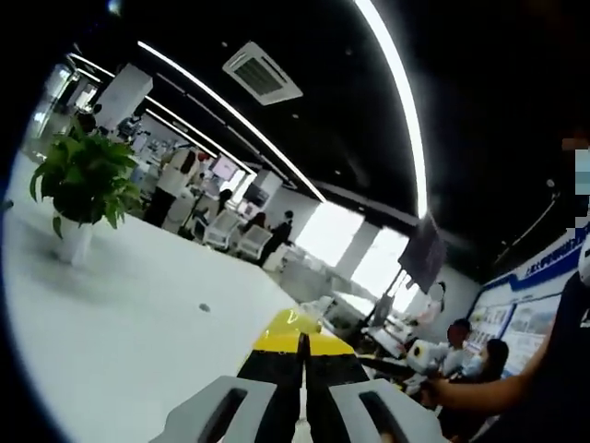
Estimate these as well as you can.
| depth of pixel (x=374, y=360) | 36.4 cm |
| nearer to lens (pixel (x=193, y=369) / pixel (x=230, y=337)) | pixel (x=193, y=369) |
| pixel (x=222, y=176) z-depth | 309.0 cm |
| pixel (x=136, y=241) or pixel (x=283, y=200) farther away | pixel (x=283, y=200) |
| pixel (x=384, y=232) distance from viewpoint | 503.0 cm |
